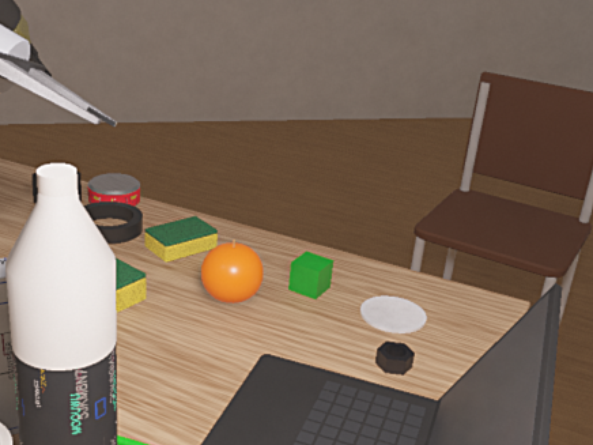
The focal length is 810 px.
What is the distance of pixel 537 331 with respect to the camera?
2.463ft

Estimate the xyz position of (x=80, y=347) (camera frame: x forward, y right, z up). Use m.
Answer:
(0.641, -0.174, -0.101)

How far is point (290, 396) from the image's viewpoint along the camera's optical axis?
2.869ft

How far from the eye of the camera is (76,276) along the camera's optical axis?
24.26 inches

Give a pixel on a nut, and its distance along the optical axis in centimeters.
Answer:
(395, 358), 94.6 centimeters

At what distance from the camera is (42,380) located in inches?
25.47

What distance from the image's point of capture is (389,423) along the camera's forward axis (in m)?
0.848

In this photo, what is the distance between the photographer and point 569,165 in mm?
2544

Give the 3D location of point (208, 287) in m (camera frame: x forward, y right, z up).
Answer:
(1.038, -0.113, -0.084)

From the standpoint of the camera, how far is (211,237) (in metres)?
1.186

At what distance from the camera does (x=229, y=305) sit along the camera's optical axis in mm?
1057

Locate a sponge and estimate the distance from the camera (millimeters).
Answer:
(181, 238), 1152 millimeters

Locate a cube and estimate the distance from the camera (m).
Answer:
(310, 275), 1.082 m
